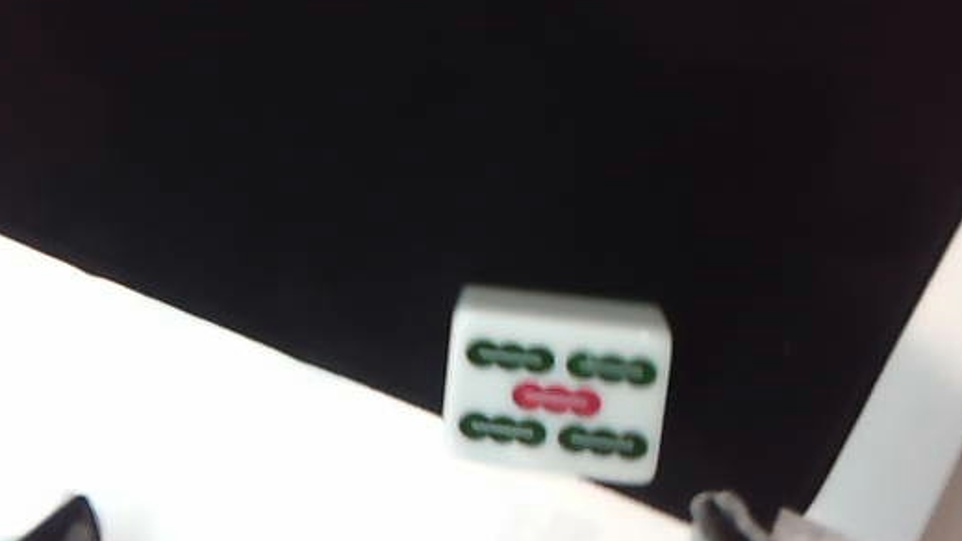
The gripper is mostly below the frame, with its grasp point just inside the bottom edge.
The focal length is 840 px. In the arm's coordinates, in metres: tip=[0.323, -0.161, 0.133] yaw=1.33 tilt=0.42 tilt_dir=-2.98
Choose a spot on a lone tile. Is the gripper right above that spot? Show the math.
Lone tile: at (558, 386)
Going straight down, the gripper lands at: (491, 337)
Offset right in the image ≈ 0.014 m
Offset up in the image ≈ -0.009 m
Image right, in the arm's axes = (cos(yaw), sin(yaw)) = (cos(1.33), sin(1.33)) = (0.238, 0.971)
Image up, in the arm's axes = (-sin(yaw), cos(yaw)) = (-0.971, 0.238)
Move = offset right × image right + offset up × image up = 0.014 × (0.238, 0.971) + (-0.009) × (-0.971, 0.238) = (0.012, 0.011) m
New position = tip + move = (0.323, -0.161) + (0.012, 0.011) = (0.335, -0.150) m
Length of the move = √(0.012² + 0.011²) = 0.016 m
Lined up (within 0.02 m)? 0.016 < 0.02, so yes
